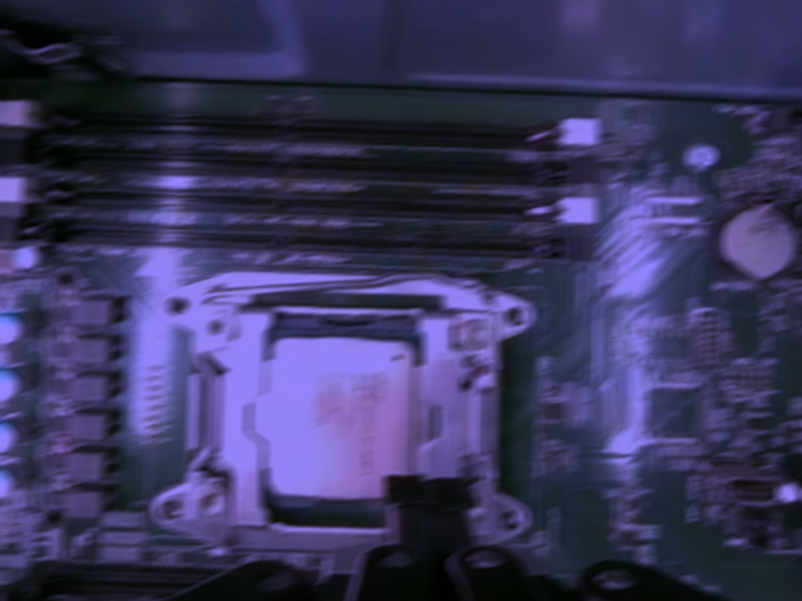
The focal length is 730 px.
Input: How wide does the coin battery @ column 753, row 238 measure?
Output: roughly 2.4cm
